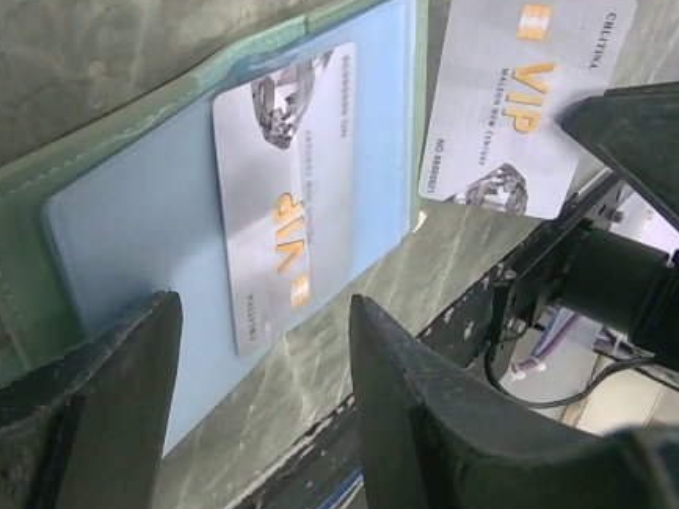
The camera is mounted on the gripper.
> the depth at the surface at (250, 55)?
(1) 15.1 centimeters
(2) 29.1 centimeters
(1)
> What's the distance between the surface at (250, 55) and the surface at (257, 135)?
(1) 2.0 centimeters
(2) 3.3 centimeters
(1)
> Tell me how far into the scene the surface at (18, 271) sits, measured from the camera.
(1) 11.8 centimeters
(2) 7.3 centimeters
(1)
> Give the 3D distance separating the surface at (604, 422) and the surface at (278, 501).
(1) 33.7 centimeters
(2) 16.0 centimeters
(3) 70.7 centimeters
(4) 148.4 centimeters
(3)
